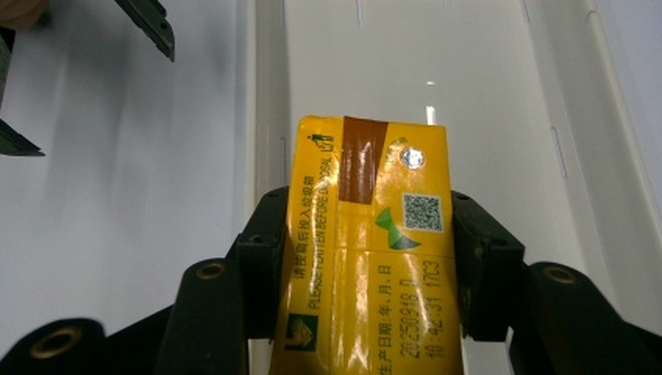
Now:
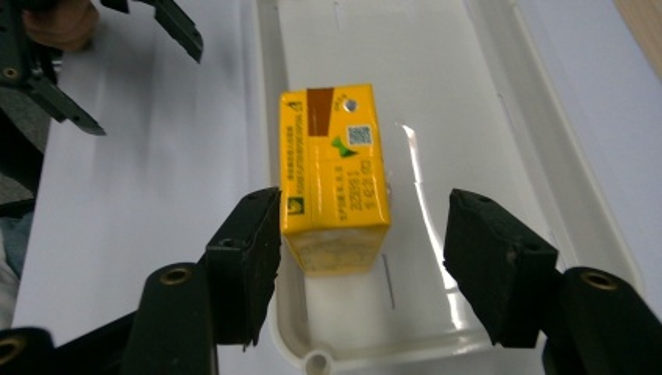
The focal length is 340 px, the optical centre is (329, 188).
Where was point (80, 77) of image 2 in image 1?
[36, 62]
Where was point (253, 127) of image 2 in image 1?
[243, 146]
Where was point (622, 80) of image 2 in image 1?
out of view
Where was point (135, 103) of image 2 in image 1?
[101, 103]
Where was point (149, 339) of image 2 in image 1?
on the gripper
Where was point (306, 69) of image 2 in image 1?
[314, 74]
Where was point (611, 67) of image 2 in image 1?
out of view
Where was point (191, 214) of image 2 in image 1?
[159, 254]
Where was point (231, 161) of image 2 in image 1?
[213, 189]
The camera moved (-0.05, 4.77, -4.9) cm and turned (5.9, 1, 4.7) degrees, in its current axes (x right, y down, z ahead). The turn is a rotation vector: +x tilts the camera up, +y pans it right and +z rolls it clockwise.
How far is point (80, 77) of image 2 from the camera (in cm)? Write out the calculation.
Same point in image 1: (36, 62)
Lens distortion: small
With the camera's turn undone = (36, 62) rotated by (-5.9, -1, -4.7) degrees = (26, 123)
Parallax in x = 26 - 80 = -54 px
Pixels from centre = 26 - 329 = -303 px
Depth = (focal length · move right - pixels from centre · move ahead) / parallax = (340 · (-0.05) - (-303) · (-4.9)) / (-54) = (-17 - 1484.7) / (-54) = -1501.7 / (-54) = 27.8 cm
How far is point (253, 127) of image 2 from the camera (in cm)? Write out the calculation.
Same point in image 1: (243, 146)
Lens distortion: small
With the camera's turn undone = (243, 146) rotated by (-5.9, -1, -4.7) degrees = (236, 188)
Parallax in y = 188 - 127 = 61 px
Pixels from centre = 188 - 188 = 0 px
Depth = (focal length · move down - pixels from centre · move ahead) / parallax = (340 · 4.77 - 0 · (-4.9)) / 61 = (1621.8 - 0) / 61 = 1621.8 / 61 = 26.6 cm
